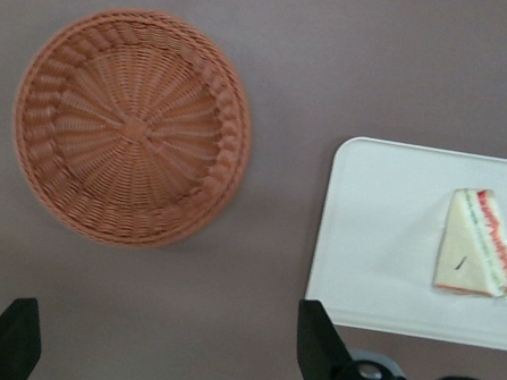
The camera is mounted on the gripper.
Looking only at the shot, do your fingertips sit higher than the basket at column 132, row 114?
no

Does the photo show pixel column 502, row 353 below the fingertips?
yes

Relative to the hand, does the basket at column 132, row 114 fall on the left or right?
left

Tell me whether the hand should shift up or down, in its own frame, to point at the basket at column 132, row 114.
up

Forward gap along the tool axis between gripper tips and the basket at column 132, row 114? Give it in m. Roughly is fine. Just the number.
0.43

